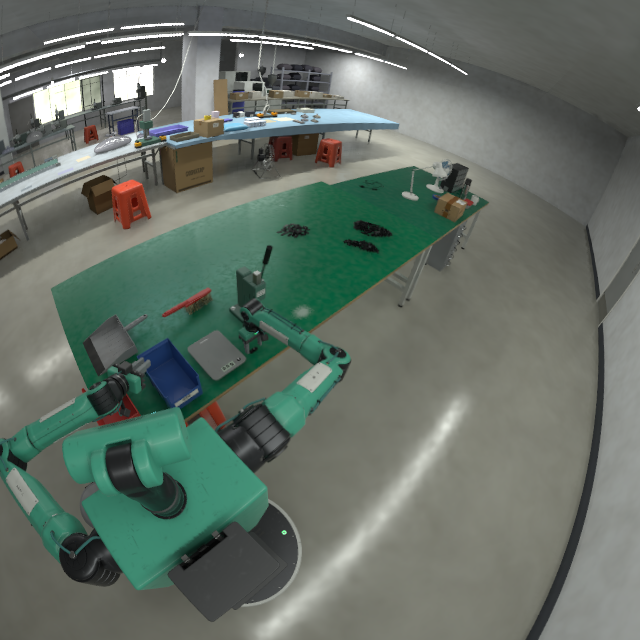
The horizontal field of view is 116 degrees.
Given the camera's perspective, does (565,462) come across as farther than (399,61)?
No

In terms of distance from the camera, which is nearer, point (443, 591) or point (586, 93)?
point (443, 591)

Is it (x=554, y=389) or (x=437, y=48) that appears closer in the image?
(x=554, y=389)

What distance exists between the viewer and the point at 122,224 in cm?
313.2

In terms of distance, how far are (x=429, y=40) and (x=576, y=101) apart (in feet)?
13.278

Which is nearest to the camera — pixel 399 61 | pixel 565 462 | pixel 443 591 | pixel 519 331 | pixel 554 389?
pixel 443 591

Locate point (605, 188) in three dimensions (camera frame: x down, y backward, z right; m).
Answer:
(-3.785, -5.832, 8.218)

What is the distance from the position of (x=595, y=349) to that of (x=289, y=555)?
400.3 centimetres

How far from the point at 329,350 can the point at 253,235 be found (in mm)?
1251

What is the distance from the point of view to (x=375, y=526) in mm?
1479

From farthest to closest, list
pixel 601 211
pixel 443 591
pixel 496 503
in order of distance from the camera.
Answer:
1. pixel 601 211
2. pixel 496 503
3. pixel 443 591

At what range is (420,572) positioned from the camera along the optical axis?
1287mm

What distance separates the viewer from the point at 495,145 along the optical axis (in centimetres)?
767.8

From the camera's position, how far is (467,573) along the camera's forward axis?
1.269 metres

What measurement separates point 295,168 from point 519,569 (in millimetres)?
5925

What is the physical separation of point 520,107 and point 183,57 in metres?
9.075

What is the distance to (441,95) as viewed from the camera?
788.7cm

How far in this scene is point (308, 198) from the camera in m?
2.467

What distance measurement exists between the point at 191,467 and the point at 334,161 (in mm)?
5764

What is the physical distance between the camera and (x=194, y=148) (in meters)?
3.685

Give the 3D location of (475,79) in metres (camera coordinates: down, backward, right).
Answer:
(-7.397, -6.855, 4.783)

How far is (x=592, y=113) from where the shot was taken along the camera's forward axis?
4814 millimetres

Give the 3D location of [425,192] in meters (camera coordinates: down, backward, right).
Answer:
(-1.365, -3.054, 1.129)
